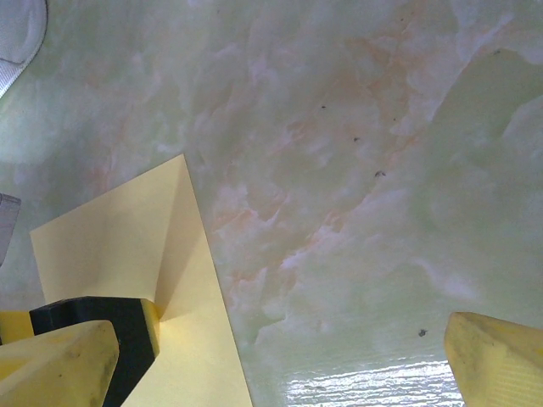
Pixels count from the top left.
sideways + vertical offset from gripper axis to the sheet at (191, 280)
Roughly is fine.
left 53 millimetres, down 57 millimetres
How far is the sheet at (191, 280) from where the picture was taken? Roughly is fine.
205 millimetres
